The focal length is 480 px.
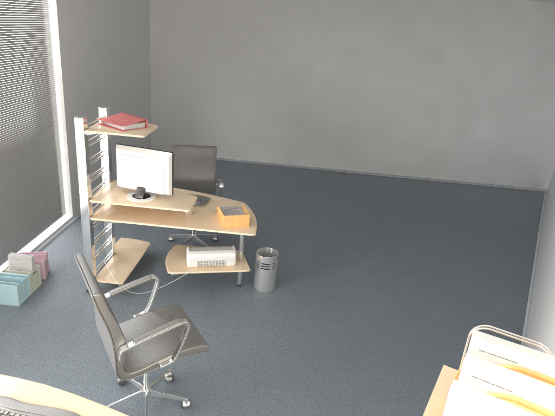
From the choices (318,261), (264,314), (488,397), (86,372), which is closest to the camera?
(488,397)

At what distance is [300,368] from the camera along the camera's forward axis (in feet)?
11.8

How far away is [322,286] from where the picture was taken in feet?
15.5

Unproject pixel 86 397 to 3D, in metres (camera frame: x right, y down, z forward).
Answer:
(-1.25, 1.24, 3.15)

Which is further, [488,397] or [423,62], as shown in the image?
[423,62]

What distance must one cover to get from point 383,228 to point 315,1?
150 inches

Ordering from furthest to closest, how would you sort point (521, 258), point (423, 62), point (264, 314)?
point (423, 62) > point (521, 258) > point (264, 314)

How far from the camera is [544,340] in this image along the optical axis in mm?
2878

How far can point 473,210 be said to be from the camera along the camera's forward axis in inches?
282

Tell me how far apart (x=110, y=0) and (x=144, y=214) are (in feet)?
11.4

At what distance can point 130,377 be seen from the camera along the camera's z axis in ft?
8.84

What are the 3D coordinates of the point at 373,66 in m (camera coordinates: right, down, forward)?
(1.56, -2.30, 7.82)

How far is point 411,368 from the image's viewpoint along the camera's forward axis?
3694mm

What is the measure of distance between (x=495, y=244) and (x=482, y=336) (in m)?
5.28

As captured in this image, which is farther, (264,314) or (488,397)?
(264,314)

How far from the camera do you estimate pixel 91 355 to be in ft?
11.6

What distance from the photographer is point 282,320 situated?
13.5 feet

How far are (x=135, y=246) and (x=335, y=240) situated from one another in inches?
90.8

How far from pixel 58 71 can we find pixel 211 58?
3269 mm

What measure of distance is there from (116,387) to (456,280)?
139 inches

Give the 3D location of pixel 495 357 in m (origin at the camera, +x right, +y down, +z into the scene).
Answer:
(0.57, 0.39, 1.25)

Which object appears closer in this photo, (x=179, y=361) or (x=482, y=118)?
(x=179, y=361)

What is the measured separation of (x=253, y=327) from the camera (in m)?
4.00
